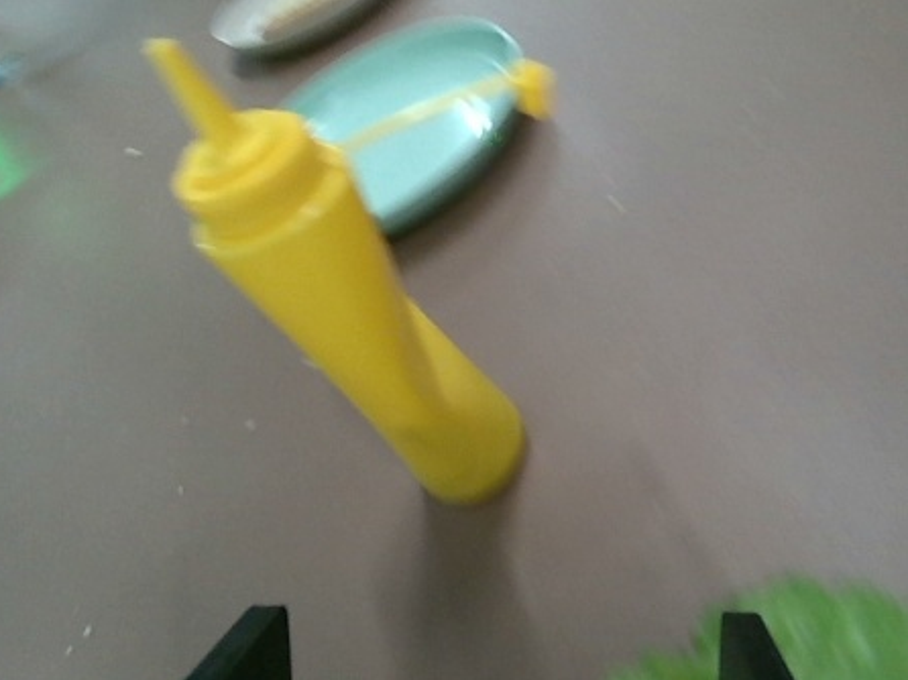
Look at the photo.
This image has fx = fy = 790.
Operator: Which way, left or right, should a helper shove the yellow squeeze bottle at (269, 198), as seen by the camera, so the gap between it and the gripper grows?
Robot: left
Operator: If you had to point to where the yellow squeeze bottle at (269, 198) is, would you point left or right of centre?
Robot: left
